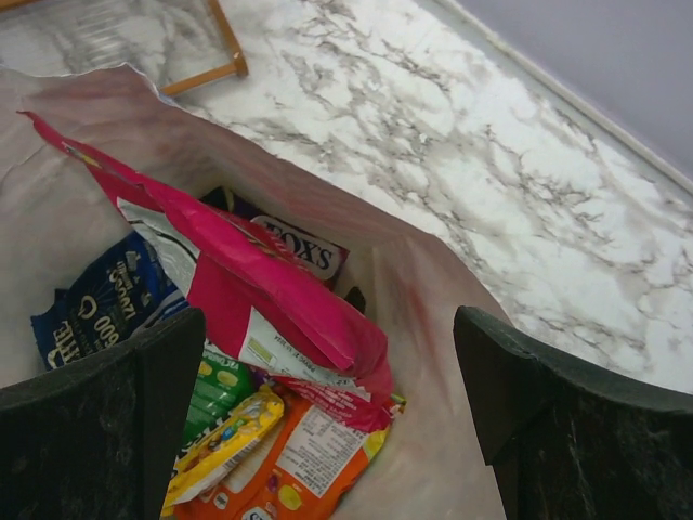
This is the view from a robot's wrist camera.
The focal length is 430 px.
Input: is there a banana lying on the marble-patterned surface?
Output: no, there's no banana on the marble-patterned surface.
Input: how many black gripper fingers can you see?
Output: two fingers
Input: What is the direct line distance between the orange wrapper seen at [319, 455] and the blue packet seen at [97, 303] (cm)?
Output: Somewhere around 18.4 cm.
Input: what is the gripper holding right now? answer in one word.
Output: nothing
